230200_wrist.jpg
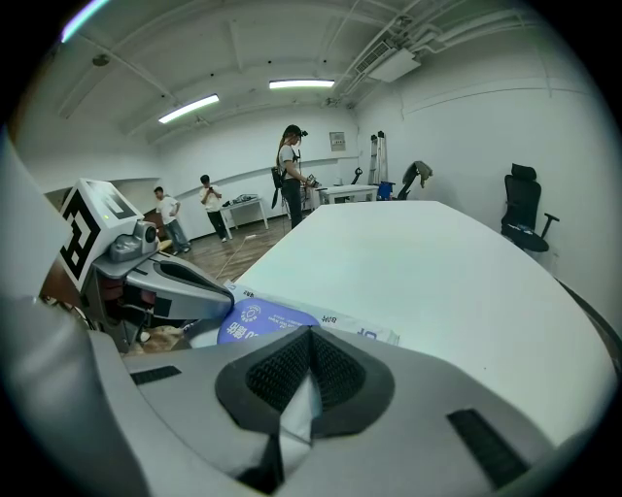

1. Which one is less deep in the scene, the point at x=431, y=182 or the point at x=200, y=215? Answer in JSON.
{"estimate": "point at x=431, y=182"}
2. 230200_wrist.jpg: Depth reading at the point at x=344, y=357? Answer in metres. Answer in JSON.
{"estimate_m": 0.08}
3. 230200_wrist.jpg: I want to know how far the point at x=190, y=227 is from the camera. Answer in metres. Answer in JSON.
{"estimate_m": 3.46}
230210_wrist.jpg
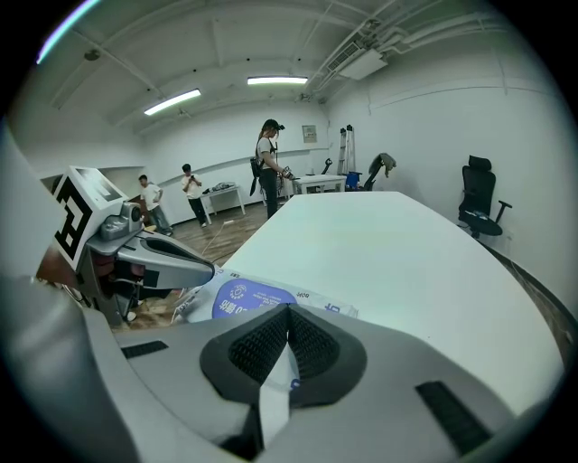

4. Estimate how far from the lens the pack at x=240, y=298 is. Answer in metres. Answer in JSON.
{"estimate_m": 0.16}
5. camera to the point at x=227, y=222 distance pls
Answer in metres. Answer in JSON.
{"estimate_m": 3.05}
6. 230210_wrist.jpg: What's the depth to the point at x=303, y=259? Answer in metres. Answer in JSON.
{"estimate_m": 0.25}
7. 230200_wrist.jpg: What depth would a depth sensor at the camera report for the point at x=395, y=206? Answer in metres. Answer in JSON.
{"estimate_m": 0.56}
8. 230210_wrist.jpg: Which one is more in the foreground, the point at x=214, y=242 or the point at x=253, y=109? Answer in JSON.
{"estimate": "point at x=214, y=242"}
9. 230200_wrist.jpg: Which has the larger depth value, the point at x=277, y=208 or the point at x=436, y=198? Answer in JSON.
{"estimate": "point at x=277, y=208"}
